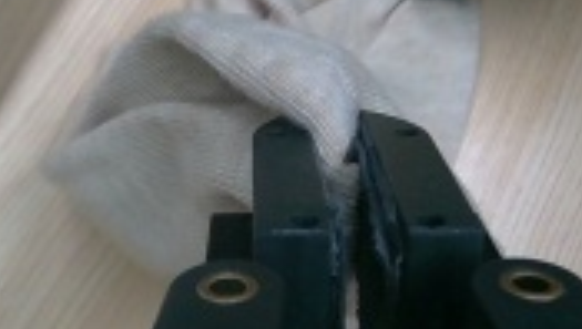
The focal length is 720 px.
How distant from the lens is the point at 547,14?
0.679 feet

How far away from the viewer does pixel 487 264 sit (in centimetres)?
8.0

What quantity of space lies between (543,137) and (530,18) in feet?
0.114

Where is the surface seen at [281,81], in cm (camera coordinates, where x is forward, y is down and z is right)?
(11.9, -1.4, -0.2)

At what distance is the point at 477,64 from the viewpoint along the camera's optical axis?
19.2 cm

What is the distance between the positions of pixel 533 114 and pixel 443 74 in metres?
0.030

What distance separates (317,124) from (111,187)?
58 mm

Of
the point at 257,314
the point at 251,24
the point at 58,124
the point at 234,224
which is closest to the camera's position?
the point at 257,314

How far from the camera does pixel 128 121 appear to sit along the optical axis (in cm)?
14.3

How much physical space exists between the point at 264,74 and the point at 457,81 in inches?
3.30

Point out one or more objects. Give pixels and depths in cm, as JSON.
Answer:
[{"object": "sock", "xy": [277, 51], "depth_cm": 12.3}]

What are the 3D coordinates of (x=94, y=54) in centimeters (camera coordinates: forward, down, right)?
(17.4, -2.6, -4.7)

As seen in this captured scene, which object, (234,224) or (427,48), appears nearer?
(234,224)

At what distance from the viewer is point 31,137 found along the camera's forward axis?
166 millimetres

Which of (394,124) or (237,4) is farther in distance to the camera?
(237,4)

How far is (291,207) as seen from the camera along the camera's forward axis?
3.51 inches

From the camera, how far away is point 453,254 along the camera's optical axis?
83 mm

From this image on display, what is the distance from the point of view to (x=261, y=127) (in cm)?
12.0
